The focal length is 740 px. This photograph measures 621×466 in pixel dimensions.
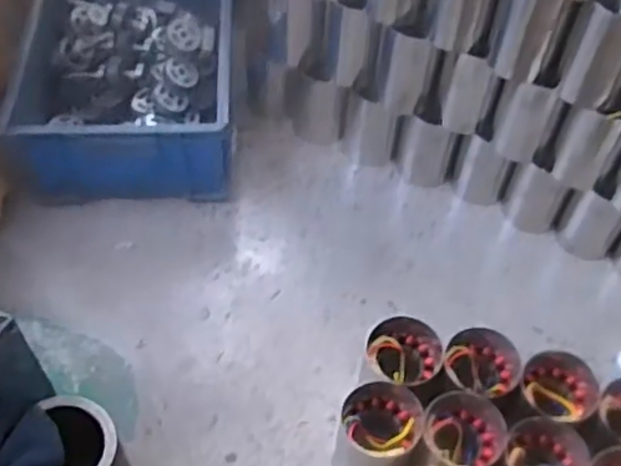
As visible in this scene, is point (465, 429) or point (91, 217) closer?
point (465, 429)

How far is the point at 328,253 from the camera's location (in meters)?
1.093

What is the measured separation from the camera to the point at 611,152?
96.4 cm

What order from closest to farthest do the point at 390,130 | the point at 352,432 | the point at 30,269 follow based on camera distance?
the point at 352,432 → the point at 30,269 → the point at 390,130

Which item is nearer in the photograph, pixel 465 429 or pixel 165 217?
pixel 465 429

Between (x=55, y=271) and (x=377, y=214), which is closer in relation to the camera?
(x=55, y=271)

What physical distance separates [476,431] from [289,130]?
619 millimetres

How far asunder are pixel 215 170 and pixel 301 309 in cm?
24.1

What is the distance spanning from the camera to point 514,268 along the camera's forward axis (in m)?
1.106

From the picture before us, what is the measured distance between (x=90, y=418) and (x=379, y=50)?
61.9 cm

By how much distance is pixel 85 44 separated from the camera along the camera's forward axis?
1.127m

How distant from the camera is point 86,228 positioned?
3.543ft

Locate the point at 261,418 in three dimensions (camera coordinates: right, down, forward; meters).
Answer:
(-0.062, 0.235, 0.923)

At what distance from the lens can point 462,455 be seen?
2.728 ft

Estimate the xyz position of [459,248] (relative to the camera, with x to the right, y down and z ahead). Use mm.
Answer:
(226, 25, 1119)

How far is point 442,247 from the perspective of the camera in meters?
1.119

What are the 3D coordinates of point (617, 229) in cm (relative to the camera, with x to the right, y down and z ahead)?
(43.6, -0.4, 104.1)

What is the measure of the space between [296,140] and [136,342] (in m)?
0.455

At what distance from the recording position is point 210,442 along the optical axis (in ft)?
2.936

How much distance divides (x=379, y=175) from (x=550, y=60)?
0.343 m

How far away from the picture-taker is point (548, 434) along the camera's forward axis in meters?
0.823

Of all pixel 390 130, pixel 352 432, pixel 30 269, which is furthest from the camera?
pixel 390 130

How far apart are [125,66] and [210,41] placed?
137mm
